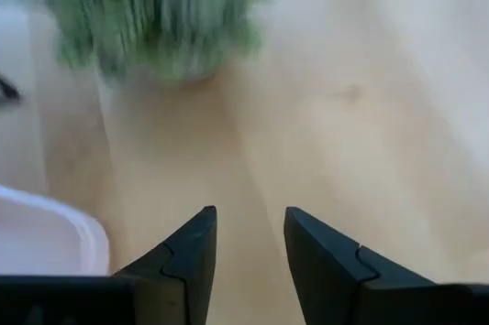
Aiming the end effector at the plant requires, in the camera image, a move up.
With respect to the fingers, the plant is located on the left.
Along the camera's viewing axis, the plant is 152mm out.
